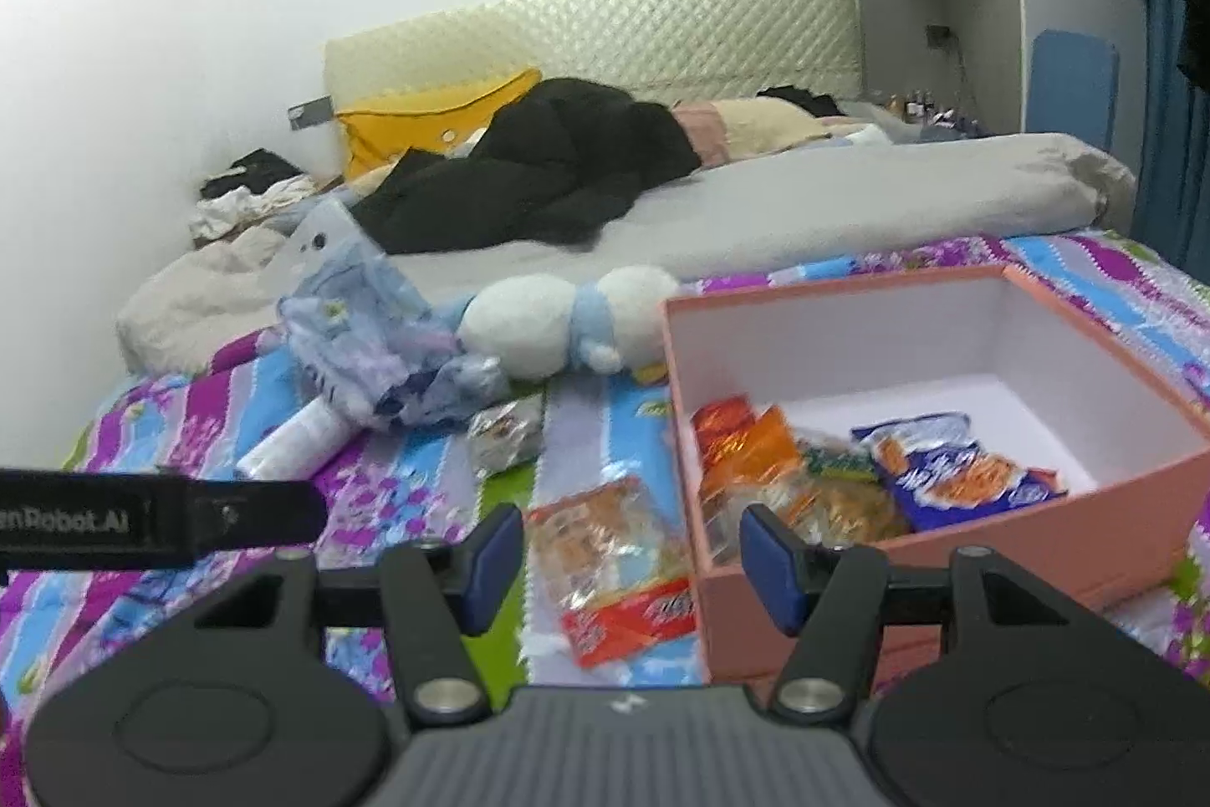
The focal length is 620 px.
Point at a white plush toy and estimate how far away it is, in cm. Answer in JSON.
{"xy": [544, 324], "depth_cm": 59.6}
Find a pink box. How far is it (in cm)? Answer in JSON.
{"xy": [1050, 392], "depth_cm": 46.1}
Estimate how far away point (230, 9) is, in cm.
162.0
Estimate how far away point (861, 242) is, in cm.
77.5
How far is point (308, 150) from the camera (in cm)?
193.7
